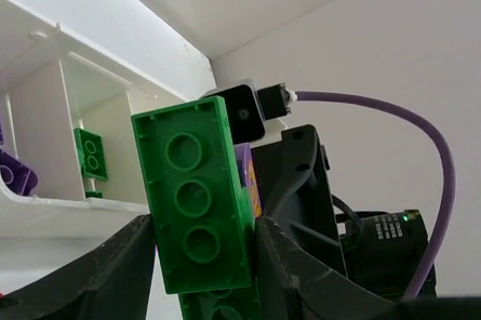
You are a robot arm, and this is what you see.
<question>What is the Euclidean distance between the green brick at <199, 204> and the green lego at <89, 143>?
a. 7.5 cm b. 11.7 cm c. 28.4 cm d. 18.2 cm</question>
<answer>c. 28.4 cm</answer>
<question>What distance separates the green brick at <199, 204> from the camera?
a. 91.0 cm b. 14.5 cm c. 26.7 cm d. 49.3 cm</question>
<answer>b. 14.5 cm</answer>
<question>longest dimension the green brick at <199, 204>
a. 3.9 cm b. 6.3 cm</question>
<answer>b. 6.3 cm</answer>
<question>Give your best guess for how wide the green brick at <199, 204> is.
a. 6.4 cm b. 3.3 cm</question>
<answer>b. 3.3 cm</answer>
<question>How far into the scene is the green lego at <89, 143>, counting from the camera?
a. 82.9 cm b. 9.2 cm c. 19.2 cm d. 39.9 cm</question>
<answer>d. 39.9 cm</answer>
